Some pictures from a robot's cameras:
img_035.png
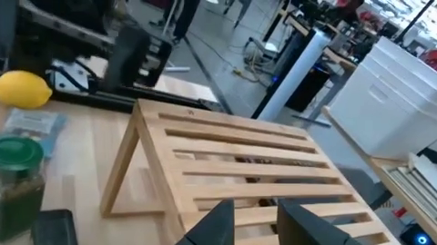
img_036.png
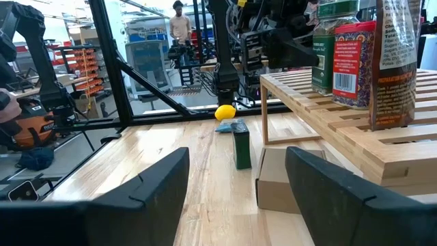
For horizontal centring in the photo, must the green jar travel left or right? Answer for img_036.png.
left
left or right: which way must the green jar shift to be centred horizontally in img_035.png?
right
